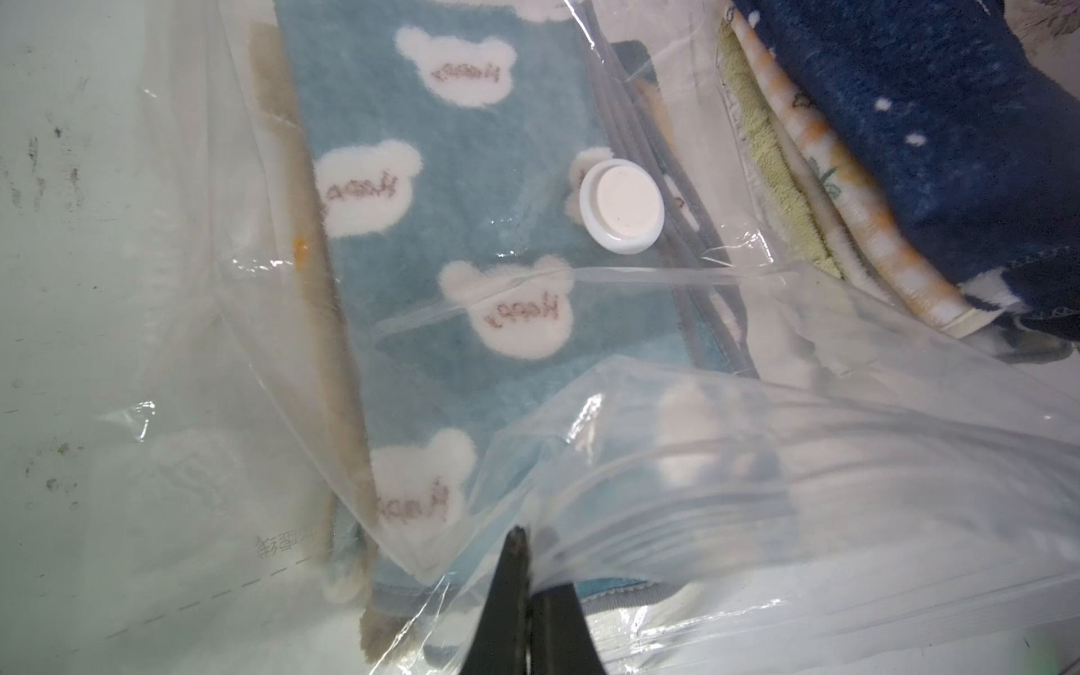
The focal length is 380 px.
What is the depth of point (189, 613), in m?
0.174
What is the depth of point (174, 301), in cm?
20.2
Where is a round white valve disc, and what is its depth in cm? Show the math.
Location: (623, 208)
Edge pixels: (609, 160), (633, 254)
Size in pixels = sqrt((633 - 609)^2 + (254 - 160)^2) = 97 px
Actual size ≈ 4.4 cm
Distance = focal length * actual size / size in pixels = 380 * 4.4 / 97 = 17.2 cm
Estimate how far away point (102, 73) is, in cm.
22.2
